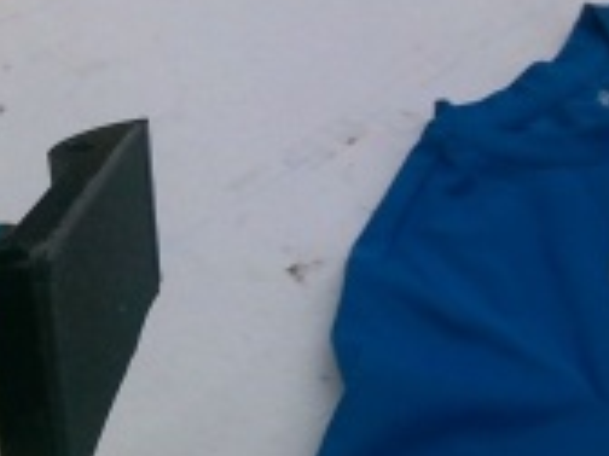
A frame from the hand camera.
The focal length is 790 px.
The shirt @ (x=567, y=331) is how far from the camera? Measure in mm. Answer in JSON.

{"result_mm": 255}

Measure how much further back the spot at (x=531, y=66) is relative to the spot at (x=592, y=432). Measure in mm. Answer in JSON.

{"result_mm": 133}

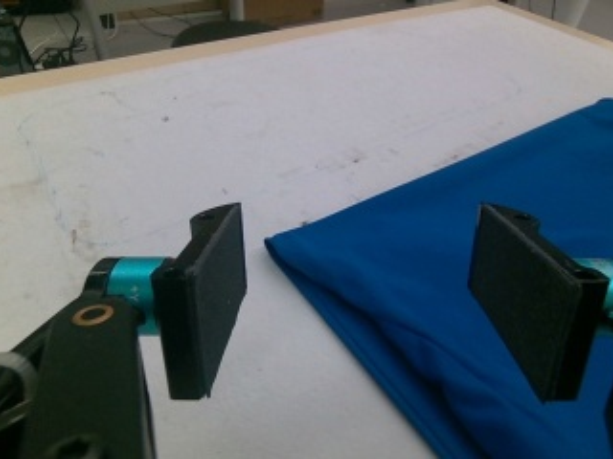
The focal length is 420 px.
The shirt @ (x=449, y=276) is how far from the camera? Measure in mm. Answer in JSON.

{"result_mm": 220}

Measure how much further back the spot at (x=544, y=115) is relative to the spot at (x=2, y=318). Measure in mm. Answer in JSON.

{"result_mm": 164}

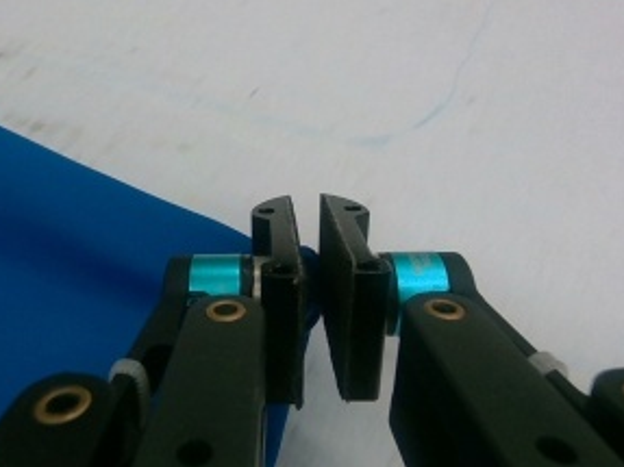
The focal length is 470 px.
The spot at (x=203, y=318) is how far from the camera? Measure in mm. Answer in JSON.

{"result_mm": 69}

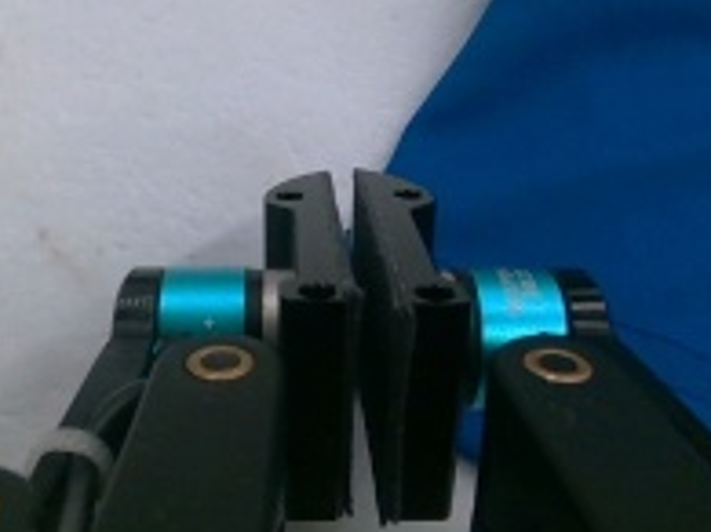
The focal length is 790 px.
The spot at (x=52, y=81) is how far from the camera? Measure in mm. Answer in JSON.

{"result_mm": 123}

